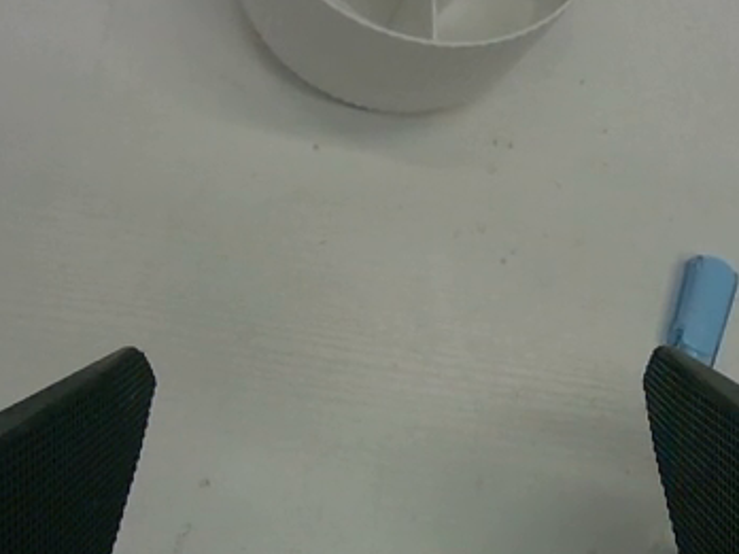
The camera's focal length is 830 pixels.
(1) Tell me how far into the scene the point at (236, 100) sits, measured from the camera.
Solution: 378 millimetres
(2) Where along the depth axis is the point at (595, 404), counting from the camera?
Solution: 383 millimetres
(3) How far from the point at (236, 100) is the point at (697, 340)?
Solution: 244 millimetres
